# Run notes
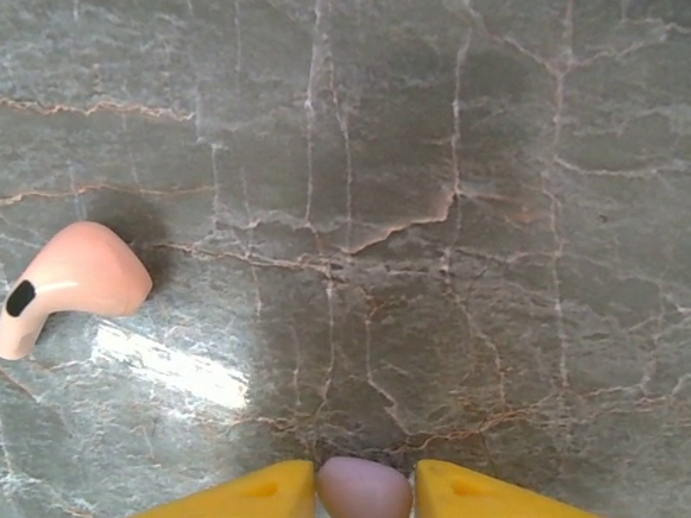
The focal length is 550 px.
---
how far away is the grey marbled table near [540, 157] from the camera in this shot 3.1 in.
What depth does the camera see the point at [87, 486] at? 4.1 in.
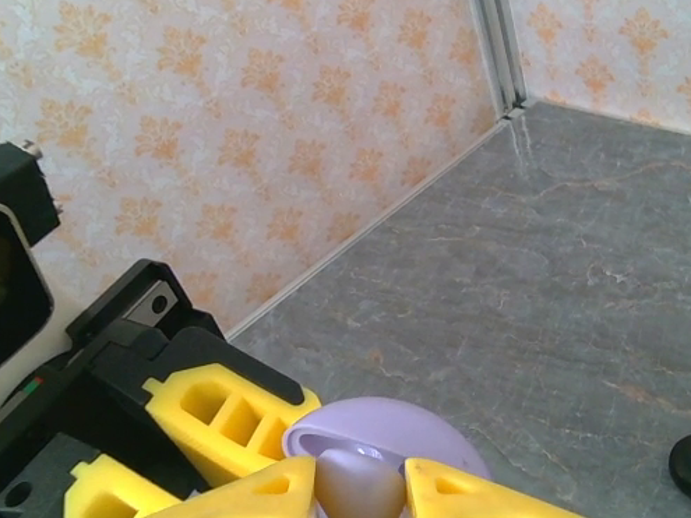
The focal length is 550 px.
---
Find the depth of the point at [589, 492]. 14.9 in.
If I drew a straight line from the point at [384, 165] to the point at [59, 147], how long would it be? 16.3 in.
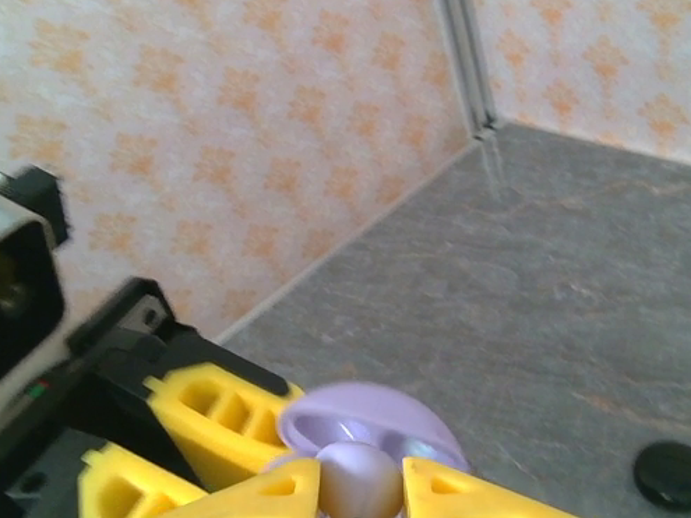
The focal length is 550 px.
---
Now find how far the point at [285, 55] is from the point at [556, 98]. 14.4 in.
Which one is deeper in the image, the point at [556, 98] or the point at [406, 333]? The point at [556, 98].
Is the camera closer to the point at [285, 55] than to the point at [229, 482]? No.
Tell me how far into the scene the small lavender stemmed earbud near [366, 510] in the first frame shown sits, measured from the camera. 3.4 in.
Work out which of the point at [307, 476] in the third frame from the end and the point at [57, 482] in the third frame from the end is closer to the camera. The point at [307, 476] in the third frame from the end.
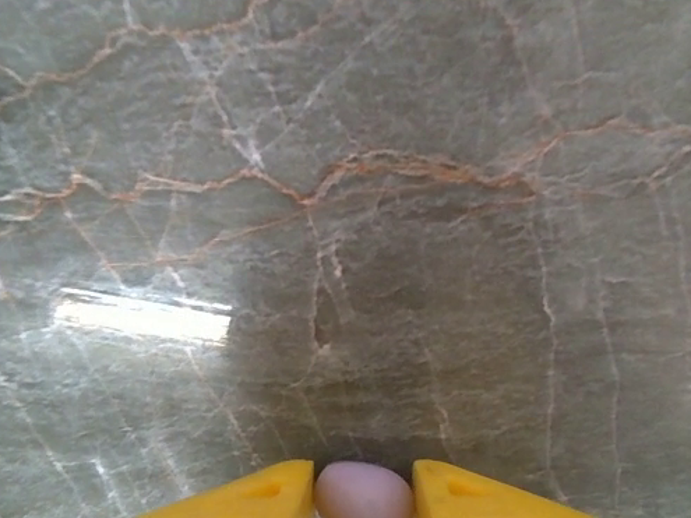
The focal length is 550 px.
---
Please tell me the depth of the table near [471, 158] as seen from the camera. 2.8 in.
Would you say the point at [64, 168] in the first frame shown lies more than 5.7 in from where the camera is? No.
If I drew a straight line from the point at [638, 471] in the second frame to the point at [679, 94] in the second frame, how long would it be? 17.8 in.
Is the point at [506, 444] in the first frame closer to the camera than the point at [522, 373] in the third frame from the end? Yes.
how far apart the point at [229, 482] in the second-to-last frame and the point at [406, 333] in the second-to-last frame 16.8 in.
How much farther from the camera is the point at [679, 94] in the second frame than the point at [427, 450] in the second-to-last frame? 19.2 in.
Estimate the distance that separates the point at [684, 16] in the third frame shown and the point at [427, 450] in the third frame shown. 23.5 in.
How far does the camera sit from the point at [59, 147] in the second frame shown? 22.6 in.
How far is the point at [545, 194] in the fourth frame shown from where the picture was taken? 2.9 in.
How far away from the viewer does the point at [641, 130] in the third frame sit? 25.8 in.
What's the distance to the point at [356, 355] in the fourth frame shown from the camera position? 3.3 in.
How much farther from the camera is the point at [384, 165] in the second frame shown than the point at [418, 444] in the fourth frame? 27.7 in.
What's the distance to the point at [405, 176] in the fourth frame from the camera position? 2.9 in.
